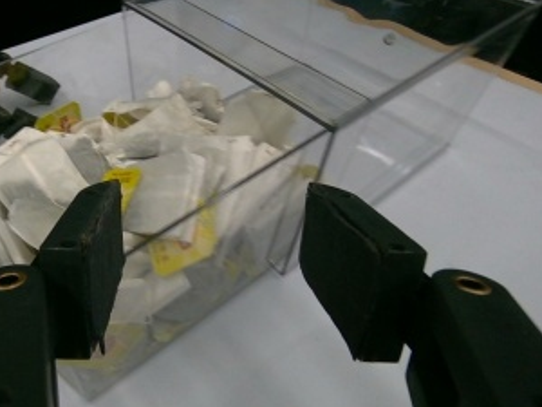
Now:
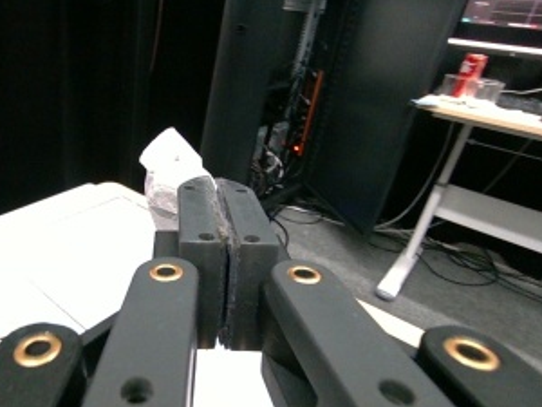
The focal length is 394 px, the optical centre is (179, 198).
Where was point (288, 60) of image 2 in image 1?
out of view
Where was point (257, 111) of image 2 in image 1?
out of view
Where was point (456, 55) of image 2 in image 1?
out of view
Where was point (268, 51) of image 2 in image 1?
out of view
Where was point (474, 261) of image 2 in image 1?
out of view
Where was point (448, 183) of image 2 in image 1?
out of view
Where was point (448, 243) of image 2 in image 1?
out of view
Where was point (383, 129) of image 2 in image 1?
out of view
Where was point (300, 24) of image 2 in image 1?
out of view
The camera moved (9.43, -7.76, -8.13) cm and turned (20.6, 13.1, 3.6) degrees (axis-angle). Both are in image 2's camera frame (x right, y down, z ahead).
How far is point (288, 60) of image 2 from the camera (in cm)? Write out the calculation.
Same point in image 1: out of view, so can't triangulate
Depth ≈ 186.8 cm
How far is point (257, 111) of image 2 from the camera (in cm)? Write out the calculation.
Same point in image 1: out of view, so can't triangulate
Depth ≈ 154.0 cm
